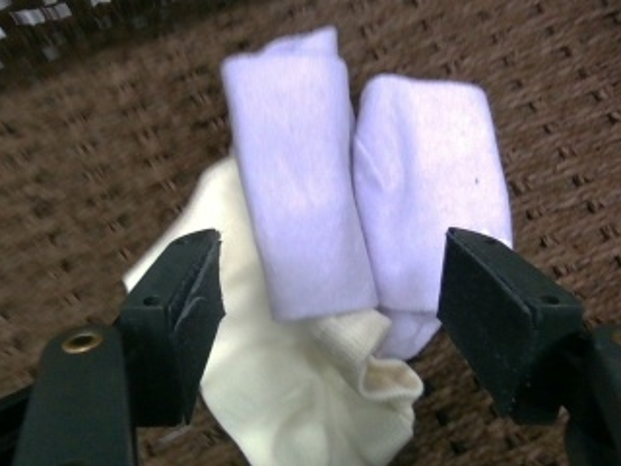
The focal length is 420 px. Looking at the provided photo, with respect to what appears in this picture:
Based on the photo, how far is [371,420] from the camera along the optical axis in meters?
0.139

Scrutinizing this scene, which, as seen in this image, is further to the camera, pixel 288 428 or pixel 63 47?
pixel 63 47

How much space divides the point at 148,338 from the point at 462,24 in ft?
0.599

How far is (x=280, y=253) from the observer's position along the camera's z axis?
12.0 cm

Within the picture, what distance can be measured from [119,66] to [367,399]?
155mm

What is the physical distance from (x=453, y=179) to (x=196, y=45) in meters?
0.115

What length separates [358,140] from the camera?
0.468 ft

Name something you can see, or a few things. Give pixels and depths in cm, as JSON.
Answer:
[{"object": "lilac socks", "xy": [365, 195], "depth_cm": 13.7}]

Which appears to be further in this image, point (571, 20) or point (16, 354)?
point (571, 20)

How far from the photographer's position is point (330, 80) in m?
0.136

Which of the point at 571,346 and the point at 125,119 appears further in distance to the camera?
the point at 125,119

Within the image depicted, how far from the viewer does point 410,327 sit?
0.459 ft

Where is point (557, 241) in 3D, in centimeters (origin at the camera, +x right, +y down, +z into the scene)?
(9.8, 0.4, 17.1)

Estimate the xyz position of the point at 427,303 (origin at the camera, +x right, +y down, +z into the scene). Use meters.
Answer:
(0.038, 0.023, 0.140)

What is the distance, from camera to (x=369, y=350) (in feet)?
0.400

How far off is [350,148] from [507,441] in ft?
0.398

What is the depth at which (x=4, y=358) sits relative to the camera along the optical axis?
144mm

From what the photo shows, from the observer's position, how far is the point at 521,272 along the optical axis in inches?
3.12
